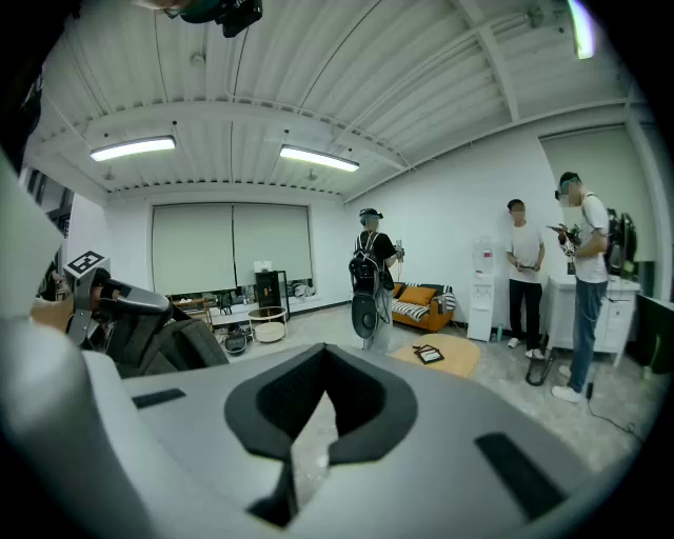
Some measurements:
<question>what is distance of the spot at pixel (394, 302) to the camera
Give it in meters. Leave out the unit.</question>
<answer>2.346</answer>
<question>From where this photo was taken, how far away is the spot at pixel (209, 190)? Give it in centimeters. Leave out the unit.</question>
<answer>233.9</answer>
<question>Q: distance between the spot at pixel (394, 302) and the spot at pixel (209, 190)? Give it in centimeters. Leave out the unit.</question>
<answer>379.7</answer>
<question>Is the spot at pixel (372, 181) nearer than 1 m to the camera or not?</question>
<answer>nope</answer>
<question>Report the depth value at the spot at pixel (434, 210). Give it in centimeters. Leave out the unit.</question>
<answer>206.4</answer>
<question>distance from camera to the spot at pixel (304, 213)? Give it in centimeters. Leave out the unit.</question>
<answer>346.8</answer>
